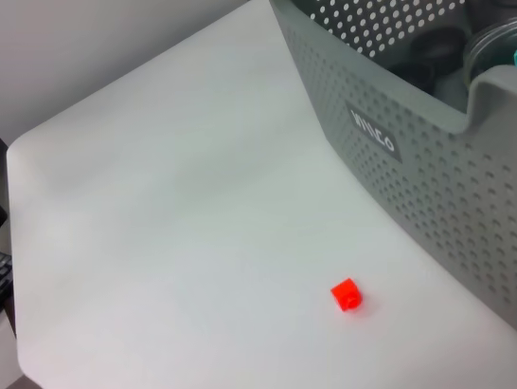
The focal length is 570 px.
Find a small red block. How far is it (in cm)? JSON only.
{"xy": [346, 292], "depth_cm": 36.7}
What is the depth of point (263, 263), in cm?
43.3
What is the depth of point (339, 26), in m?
0.47
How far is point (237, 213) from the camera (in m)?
0.48
